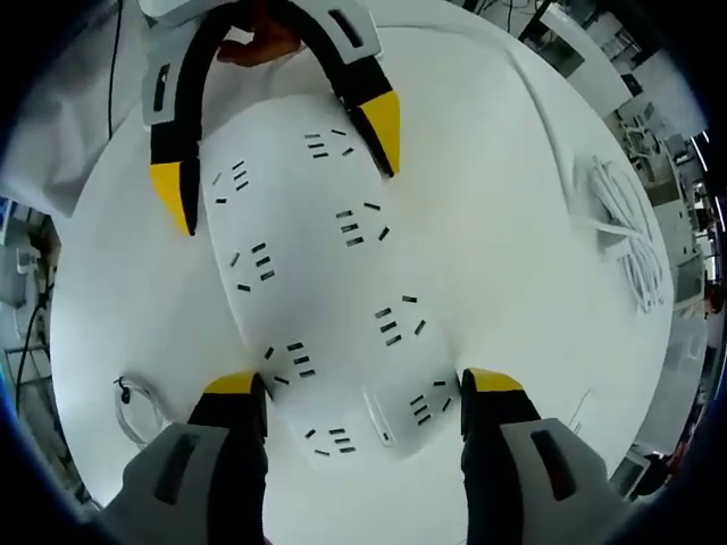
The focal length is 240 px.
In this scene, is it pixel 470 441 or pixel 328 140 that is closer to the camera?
pixel 470 441

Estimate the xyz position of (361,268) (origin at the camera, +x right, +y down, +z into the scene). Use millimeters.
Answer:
(-1, -1, 102)

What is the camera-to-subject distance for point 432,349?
0.349 feet

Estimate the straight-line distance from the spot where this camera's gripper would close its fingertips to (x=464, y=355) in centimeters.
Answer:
5.2

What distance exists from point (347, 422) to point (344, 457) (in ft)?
0.080

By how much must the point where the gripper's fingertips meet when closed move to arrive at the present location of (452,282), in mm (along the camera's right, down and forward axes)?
(42, -49, 9)

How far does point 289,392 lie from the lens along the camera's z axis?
97 mm

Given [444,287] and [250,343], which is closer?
[250,343]

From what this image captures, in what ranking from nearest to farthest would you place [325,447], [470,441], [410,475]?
[470,441] → [325,447] → [410,475]

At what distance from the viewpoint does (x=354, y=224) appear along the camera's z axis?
104 millimetres

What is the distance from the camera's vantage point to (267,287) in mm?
98

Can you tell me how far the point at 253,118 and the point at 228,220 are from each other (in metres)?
0.059

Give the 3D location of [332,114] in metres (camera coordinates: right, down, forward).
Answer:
(-0.017, -0.086, 0.111)

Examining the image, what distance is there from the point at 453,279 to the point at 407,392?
0.235ft

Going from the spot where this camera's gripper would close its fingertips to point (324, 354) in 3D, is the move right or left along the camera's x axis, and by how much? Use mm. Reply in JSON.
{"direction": "left", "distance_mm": 28}

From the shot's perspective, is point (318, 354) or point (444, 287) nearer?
point (318, 354)

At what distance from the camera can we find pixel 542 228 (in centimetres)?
14.8

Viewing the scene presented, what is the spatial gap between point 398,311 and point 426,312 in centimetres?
1.5

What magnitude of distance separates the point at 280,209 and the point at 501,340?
153mm

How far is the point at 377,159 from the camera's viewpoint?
0.423 ft

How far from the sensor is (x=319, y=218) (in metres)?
0.101

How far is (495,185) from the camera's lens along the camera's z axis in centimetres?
14.6

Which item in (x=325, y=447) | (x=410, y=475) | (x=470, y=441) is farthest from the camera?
(x=410, y=475)

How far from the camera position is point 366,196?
0.109 m

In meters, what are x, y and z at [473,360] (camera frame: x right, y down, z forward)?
(0.070, 0.057, 0.134)

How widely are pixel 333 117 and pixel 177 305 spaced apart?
148mm

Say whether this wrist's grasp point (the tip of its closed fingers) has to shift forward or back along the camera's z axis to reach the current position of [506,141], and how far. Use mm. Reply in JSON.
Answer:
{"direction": "forward", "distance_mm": 24}
